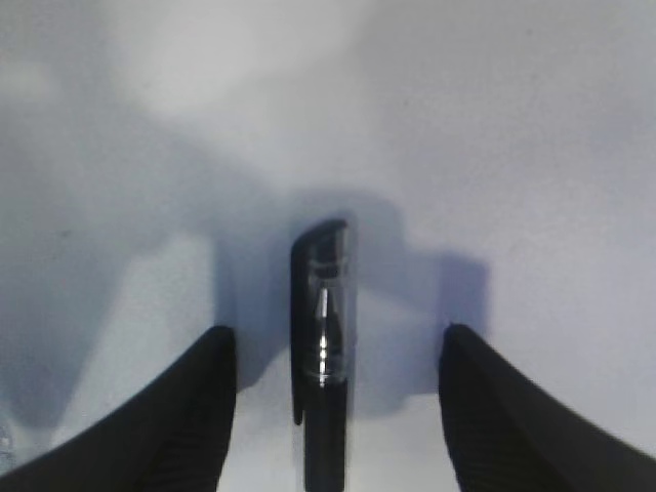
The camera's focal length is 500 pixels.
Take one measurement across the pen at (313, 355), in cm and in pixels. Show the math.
Real size ≈ 1.3 cm
Edges: (291, 355), (346, 355)
Size in pixels = 346 - 291 = 55 px
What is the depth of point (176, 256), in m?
0.11
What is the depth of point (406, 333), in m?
0.12
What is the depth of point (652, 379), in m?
0.12
